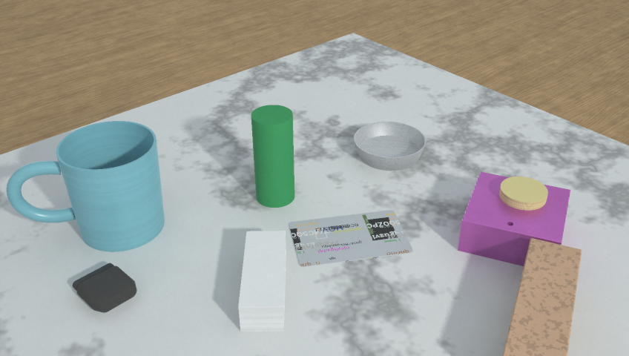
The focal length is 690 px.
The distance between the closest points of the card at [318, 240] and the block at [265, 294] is 0.8 centimetres.
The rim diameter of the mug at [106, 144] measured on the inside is 6.7 centimetres.
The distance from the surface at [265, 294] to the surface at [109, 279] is 11.2 centimetres.
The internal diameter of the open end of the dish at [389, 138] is 6.2 centimetres.
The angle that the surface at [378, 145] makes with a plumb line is 90°.
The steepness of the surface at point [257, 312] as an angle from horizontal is 90°.
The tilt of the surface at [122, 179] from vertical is 2°.
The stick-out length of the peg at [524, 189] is 0.7 centimetres.
